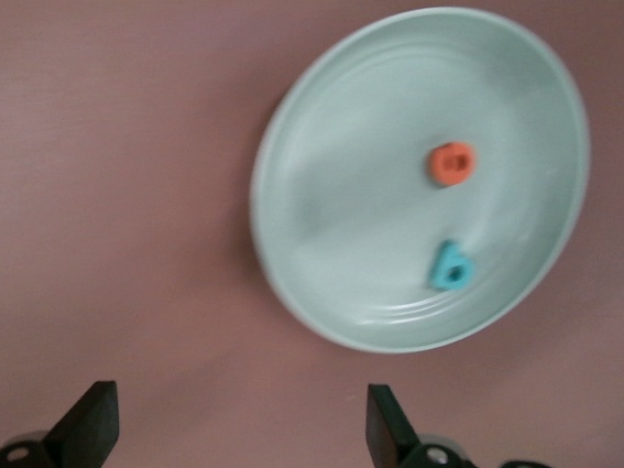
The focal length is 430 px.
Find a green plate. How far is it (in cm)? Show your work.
Position in the image: (294, 226)
Endpoints: (289, 310), (548, 51)
Apparent size = √((548 - 289)² + (310 - 51)²) = 366 px
Actual size ≈ 19.7 cm
Distance from the camera = focal length × actual size / apparent size = 430 × 19.7 / 366 = 23.1 cm
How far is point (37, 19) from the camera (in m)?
0.211
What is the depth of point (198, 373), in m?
0.290
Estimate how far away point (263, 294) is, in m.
0.277
